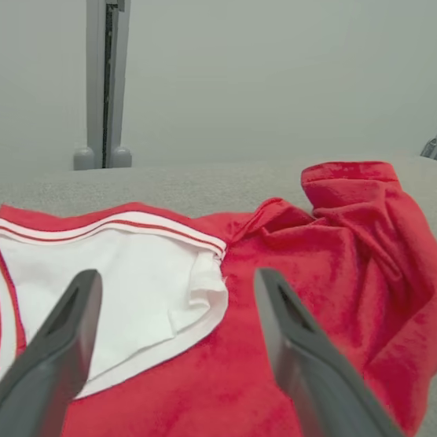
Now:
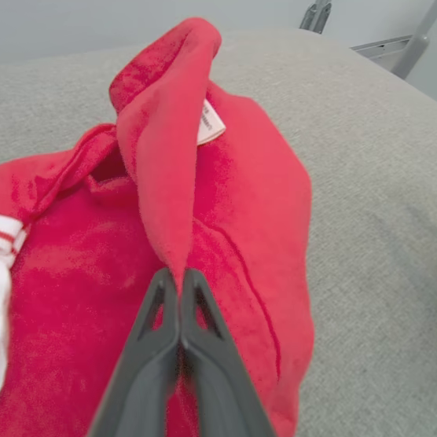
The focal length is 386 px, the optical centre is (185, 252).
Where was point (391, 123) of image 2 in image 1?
out of view
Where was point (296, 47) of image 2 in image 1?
[416, 169]
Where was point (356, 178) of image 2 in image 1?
out of view
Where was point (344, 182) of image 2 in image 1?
out of view
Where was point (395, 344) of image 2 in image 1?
out of view
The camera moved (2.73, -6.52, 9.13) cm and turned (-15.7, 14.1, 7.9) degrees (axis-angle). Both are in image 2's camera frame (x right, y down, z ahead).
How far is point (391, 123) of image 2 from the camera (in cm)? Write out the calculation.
Match in image 1: out of view, so can't triangulate
Depth: about 41.1 cm
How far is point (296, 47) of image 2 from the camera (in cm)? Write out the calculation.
Match in image 1: (416, 169)
Lens distortion: small
With the camera's turn undone = (416, 169) rotated by (15.7, -14.1, -7.9) degrees = (298, 38)
Disparity in y = 38 - 47 = -9 px, too small to triangulate
Depth: about 48.5 cm
